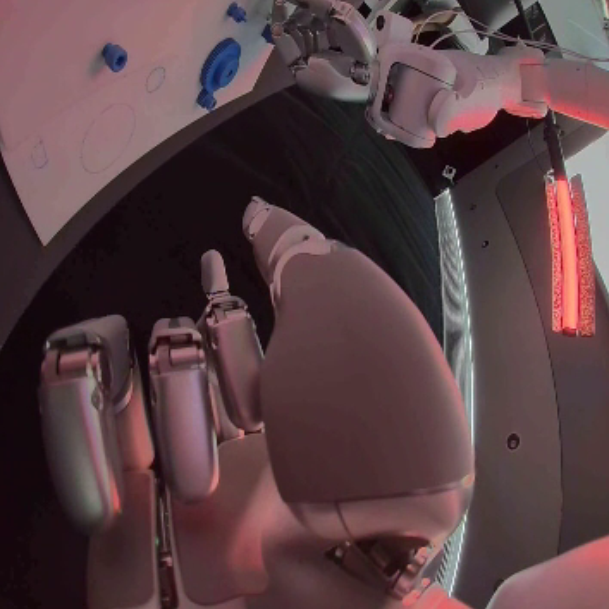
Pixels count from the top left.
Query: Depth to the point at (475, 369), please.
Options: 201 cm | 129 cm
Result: 129 cm
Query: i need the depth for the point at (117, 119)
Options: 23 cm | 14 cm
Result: 14 cm
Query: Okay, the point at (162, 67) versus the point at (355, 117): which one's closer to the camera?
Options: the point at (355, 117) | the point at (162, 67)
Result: the point at (162, 67)
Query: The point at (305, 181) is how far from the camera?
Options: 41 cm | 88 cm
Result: 88 cm
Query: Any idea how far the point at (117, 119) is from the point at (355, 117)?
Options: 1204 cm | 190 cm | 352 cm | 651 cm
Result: 190 cm
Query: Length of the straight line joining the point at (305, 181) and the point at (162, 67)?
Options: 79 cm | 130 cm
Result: 79 cm
